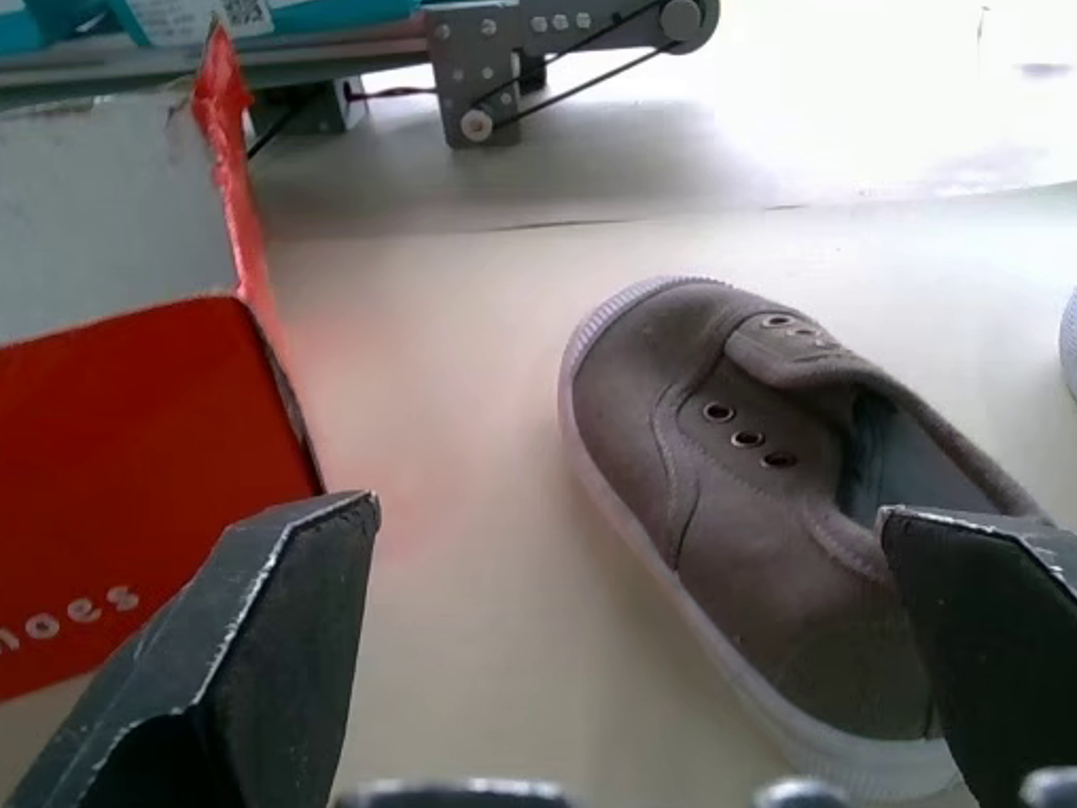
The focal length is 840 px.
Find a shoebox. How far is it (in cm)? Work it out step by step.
Pixel: (162, 9)
Edges: (115, 11), (414, 11)
Apparent size = 414 − 115 = 299 px
True size ≈ 13.6 cm
Distance from the camera = focal length × true size / apparent size = 840 × 13.6 / 299 = 38.2 cm
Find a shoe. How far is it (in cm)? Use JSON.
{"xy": [745, 448], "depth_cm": 20.3}
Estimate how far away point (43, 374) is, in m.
0.145
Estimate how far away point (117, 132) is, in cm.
26.1
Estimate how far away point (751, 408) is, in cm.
21.2
